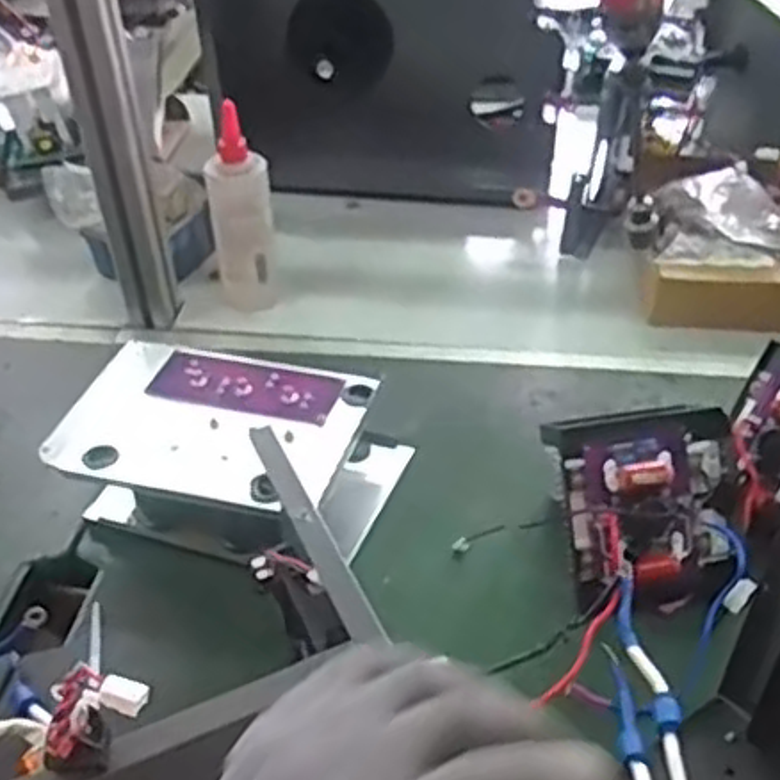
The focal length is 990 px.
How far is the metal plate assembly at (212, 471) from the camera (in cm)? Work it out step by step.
Opposite edges: (52, 428), (398, 485)
Actual span ≈ 25.2 cm
Span in the image = √((398 - 52)² + (485 - 428)²) = 351 px
Depth = focal length × actual span / span in the image = 990 × 25.2 / 351 = 71.1 cm
